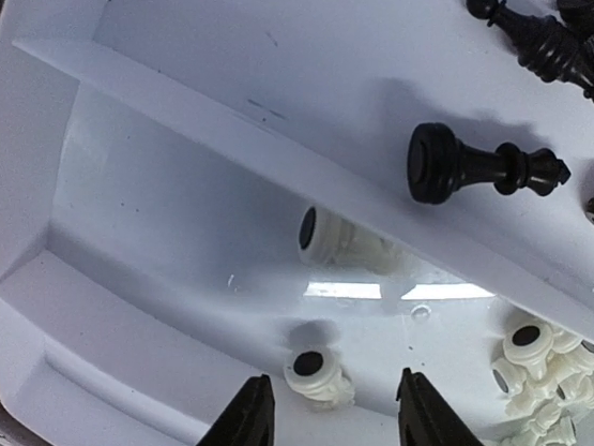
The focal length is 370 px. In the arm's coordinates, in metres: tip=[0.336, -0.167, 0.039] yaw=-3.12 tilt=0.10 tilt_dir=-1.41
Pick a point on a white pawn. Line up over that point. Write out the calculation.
White pawn: at (562, 435)
Spot straight below the gripper: (337, 338)
Gap right in the picture ≈ 0.109 m
Gap up in the picture ≈ -0.070 m
Picture right, in the arm's axes = (cos(yaw), sin(yaw)) = (cos(-3.12), sin(-3.12)) = (-1.000, -0.022)
Picture up, in the arm's axes = (-sin(yaw), cos(yaw)) = (0.022, -1.000)
Move = gap right × picture right + gap up × picture up = 0.109 × (-1.000, -0.022) + (-0.070) × (0.022, -1.000) = (-0.111, 0.068) m
Target = tip + move = (0.336, -0.167) + (-0.111, 0.068) = (0.225, -0.099) m
Distance to move = √((-0.111)² + 0.068²) = 0.130 m
Lined up before moving (within 0.02 m)? 0.130 ≥ 0.02, so no
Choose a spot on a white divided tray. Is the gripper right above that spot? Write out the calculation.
White divided tray: at (198, 87)
Spot straight below the gripper: (337, 338)
Gap right in the picture ≈ -0.035 m
Gap up in the picture ≈ 0.080 m
Picture right, in the arm's axes = (cos(yaw), sin(yaw)) = (cos(-3.12), sin(-3.12)) = (-1.000, -0.022)
Picture up, in the arm's axes = (-sin(yaw), cos(yaw)) = (0.022, -1.000)
Move = gap right × picture right + gap up × picture up = -0.035 × (-1.000, -0.022) + 0.080 × (0.022, -1.000) = (0.037, -0.079) m
Target = tip + move = (0.336, -0.167) + (0.037, -0.079) = (0.373, -0.246) m
Distance to move = √(0.037² + (-0.079)²) = 0.087 m
Lined up (within 0.02 m)? 0.087 ≥ 0.02, so no
